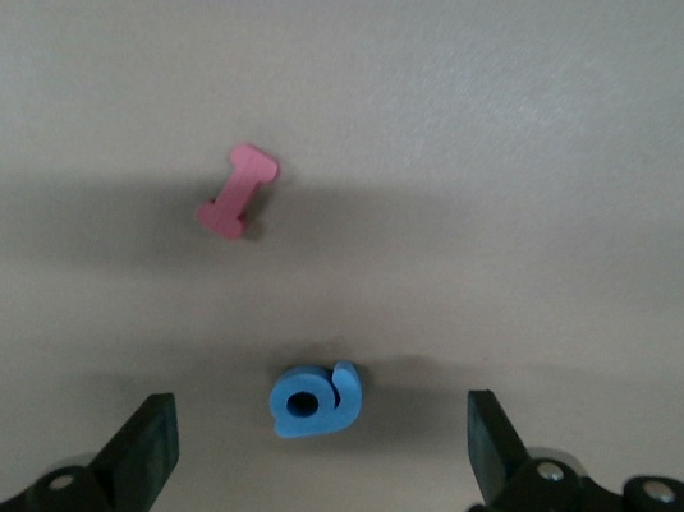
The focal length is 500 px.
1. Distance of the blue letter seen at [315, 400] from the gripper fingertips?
The fingertips are 2 cm from the blue letter seen at [315, 400].
